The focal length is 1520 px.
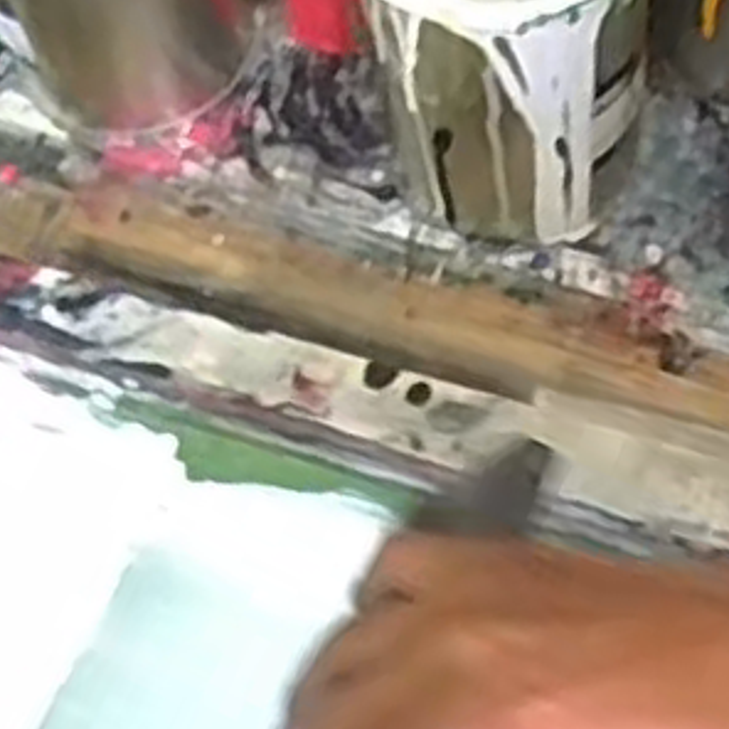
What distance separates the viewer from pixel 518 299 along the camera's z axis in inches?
24.30

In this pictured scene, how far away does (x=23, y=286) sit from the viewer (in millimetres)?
592

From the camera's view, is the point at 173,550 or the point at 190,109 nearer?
the point at 173,550

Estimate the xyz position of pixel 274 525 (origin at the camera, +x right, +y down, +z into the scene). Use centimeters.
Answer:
(-3.2, 5.8, 56.8)

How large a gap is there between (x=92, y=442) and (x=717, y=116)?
0.962ft

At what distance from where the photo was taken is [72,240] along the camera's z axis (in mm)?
660

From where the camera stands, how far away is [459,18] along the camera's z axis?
51.6 centimetres

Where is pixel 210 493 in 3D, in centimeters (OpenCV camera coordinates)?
(-5.6, 4.7, 57.9)

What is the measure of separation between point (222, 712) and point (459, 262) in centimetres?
20.3

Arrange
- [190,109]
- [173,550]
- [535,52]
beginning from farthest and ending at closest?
[190,109] → [173,550] → [535,52]

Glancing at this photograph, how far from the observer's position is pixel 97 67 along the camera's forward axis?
0.649 meters

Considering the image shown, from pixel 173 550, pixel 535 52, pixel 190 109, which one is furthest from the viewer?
pixel 190 109

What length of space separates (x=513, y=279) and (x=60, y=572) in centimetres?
20.9

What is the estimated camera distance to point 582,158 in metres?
0.583

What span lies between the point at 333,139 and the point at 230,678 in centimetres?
24.0

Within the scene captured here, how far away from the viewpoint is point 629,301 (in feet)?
2.005

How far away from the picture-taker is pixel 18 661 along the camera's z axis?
1.856 feet

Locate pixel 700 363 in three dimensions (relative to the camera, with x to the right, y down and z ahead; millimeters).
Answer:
(134, 0, 595)

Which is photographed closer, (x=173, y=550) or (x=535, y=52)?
(x=535, y=52)

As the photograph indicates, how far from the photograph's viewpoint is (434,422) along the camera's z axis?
0.531 m

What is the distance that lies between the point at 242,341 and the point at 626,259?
0.544ft

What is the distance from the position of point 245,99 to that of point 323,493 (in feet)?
0.669
